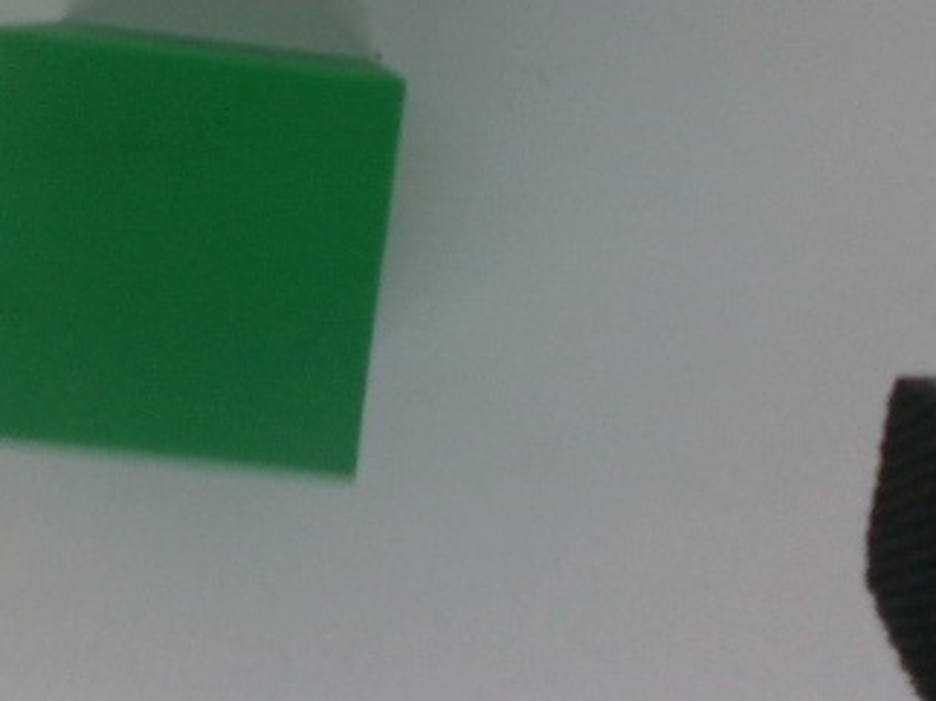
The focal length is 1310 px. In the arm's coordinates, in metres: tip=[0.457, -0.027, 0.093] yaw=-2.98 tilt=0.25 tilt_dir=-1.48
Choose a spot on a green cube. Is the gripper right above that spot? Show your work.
Green cube: at (178, 250)
Going straight down, the gripper lands at: (336, 376)
Gap right in the image ≈ -0.019 m
Gap up in the image ≈ 0.016 m
Image right, in the arm's axes = (cos(yaw), sin(yaw)) = (cos(-2.98), sin(-2.98)) = (-0.987, -0.161)
Image up, in the arm's axes = (-sin(yaw), cos(yaw)) = (0.161, -0.987)
Move = gap right × image right + gap up × image up = -0.019 × (-0.987, -0.161) + 0.016 × (0.161, -0.987) = (0.021, -0.013) m
New position = tip + move = (0.457, -0.027) + (0.021, -0.013) = (0.478, -0.040) m
Length of the move = √(0.021² + (-0.013)²) = 0.025 m
Lined up (within 0.02 m)? 0.025 ≥ 0.02, so no
